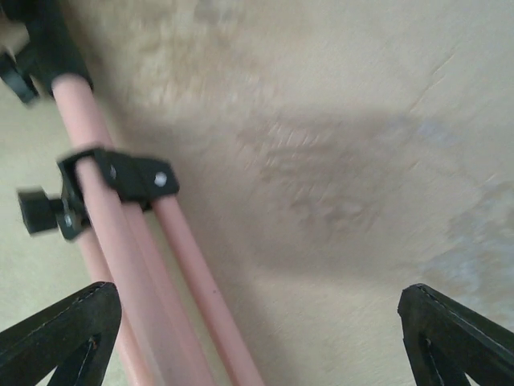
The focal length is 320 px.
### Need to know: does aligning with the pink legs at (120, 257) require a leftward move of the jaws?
Yes.

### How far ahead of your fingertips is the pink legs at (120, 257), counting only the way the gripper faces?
~0.025 m.

